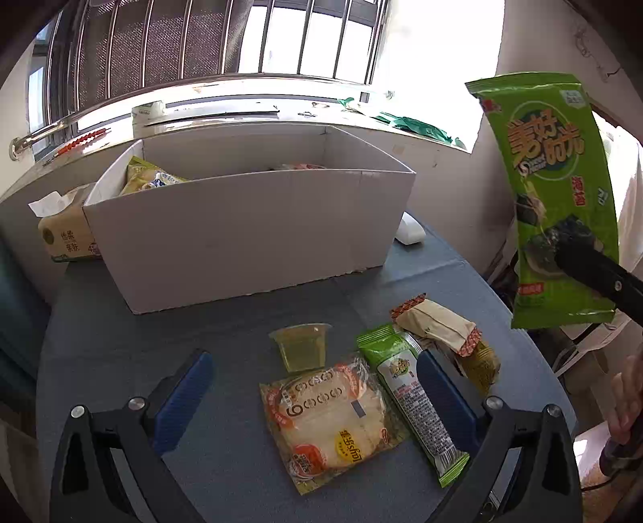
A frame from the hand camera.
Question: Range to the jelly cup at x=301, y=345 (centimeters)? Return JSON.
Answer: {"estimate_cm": 17.5}

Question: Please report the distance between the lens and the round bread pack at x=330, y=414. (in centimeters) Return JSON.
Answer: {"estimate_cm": 14.5}

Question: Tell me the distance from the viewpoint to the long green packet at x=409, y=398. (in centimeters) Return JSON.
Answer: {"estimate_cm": 16.2}

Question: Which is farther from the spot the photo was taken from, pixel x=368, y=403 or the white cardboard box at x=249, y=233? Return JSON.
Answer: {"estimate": "white cardboard box at x=249, y=233"}

